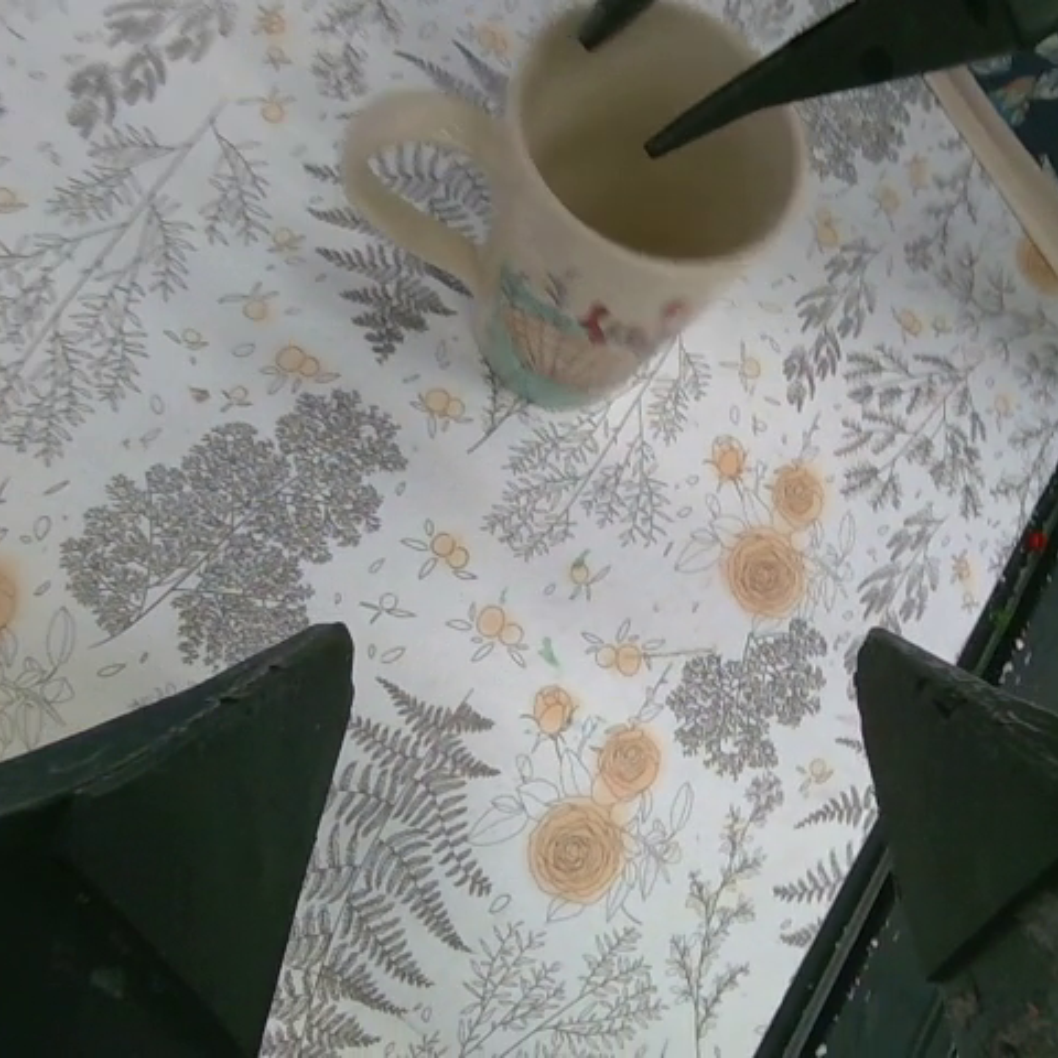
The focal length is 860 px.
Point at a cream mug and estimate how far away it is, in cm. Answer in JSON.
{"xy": [609, 247], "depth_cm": 23.6}
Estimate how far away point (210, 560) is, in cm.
32.2
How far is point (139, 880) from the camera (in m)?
0.082
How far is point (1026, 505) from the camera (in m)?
0.450
